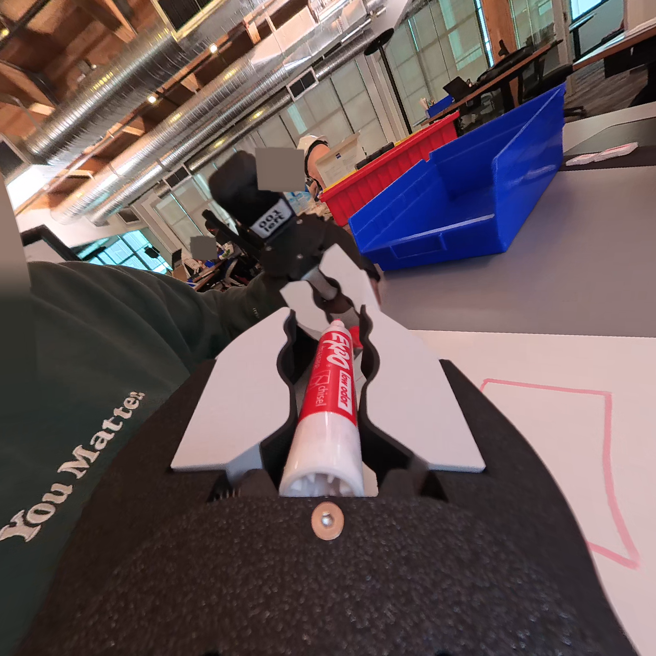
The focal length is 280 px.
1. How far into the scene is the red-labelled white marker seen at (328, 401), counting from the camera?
about 8 centimeters
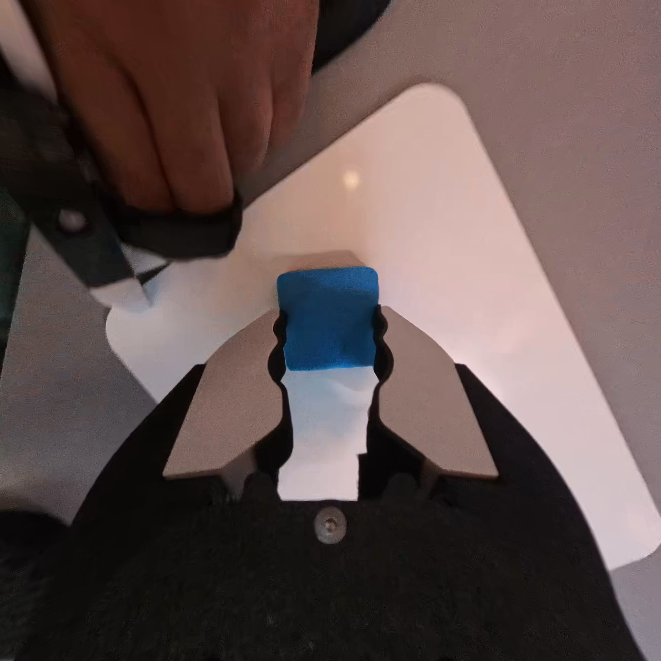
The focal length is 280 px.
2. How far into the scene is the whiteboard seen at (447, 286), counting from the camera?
about 15 centimeters
